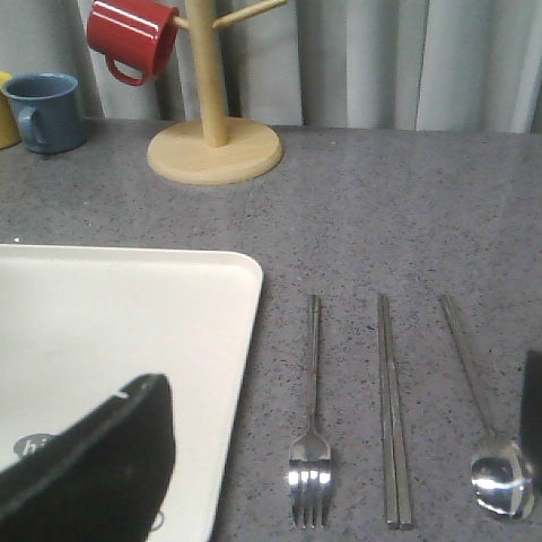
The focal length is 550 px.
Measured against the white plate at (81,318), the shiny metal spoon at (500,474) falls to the right in the image.
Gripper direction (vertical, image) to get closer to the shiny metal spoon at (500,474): down.
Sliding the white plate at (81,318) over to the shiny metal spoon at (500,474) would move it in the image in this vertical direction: down.
